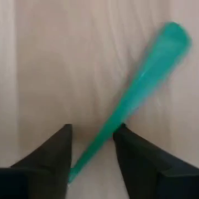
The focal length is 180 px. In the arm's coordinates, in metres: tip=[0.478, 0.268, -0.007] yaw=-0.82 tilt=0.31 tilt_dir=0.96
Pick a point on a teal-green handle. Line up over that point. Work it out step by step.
Teal-green handle: at (149, 72)
Where the gripper would land: (94, 130)
Offset right in the picture ≈ 0.028 m
Offset up in the picture ≈ 0.034 m
Picture right, in the arm's axes = (cos(yaw), sin(yaw)) = (cos(-0.82), sin(-0.82)) = (0.682, -0.731)
Picture up, in the arm's axes = (-sin(yaw), cos(yaw)) = (0.731, 0.682)
Move = offset right × picture right + offset up × picture up = 0.028 × (0.682, -0.731) + 0.034 × (0.731, 0.682) = (0.044, 0.003) m
New position = tip + move = (0.478, 0.268) + (0.044, 0.003) = (0.522, 0.271) m
Distance to move = √(0.044² + 0.003²) = 0.044 m
Lined up to begin with (within 0.02 m)? 0.044 ≥ 0.02, so no
